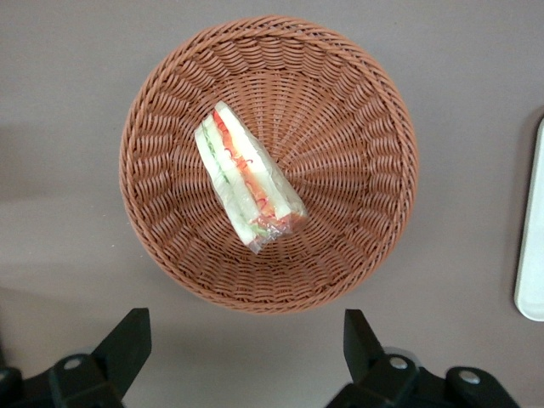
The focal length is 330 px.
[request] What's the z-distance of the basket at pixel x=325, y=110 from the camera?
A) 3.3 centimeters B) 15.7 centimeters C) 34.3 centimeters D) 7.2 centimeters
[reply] C) 34.3 centimeters
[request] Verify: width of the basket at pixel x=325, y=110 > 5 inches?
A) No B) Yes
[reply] B) Yes
